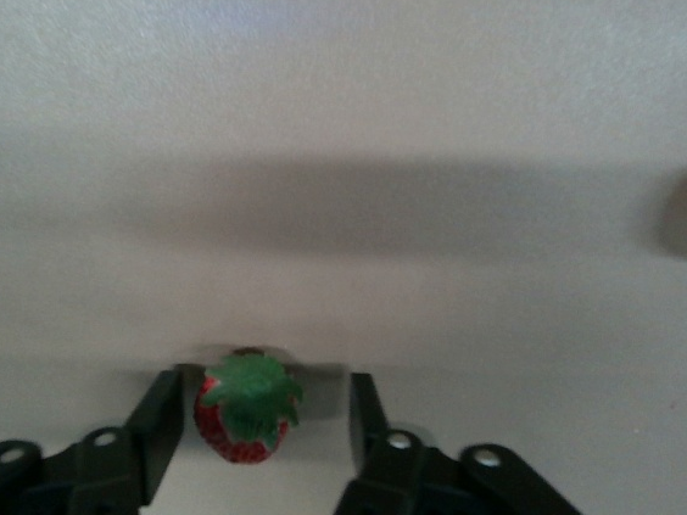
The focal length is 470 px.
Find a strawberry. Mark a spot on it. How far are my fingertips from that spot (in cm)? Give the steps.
Where the fingertips would meet: at (269, 396), depth ≈ 16.4 cm
Strawberry: at (246, 399), depth ≈ 13.5 cm
Forward = object depth - fingertip depth = 13.5 - 16.4 = -2.9 cm
Right of the fingertips ≈ -0.5 cm
Down from the fingertips ≈ -0.9 cm
Total distance = √(forward² + right² + down²) = √((-2.9)² + (-0.5)² + (-0.9)²) = 3.1 cm
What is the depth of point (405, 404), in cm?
16.2
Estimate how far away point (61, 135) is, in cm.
13.6
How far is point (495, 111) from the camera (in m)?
0.139
